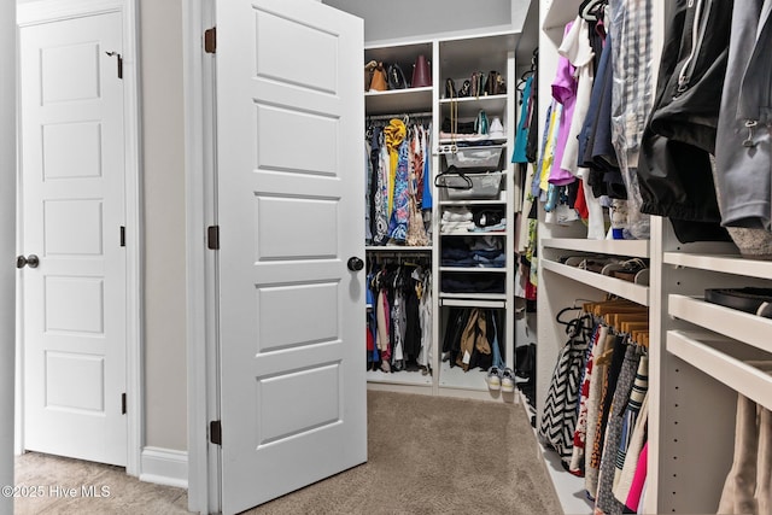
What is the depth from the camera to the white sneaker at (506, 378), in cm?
263.3
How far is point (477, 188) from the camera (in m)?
2.676
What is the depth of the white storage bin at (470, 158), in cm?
266.8
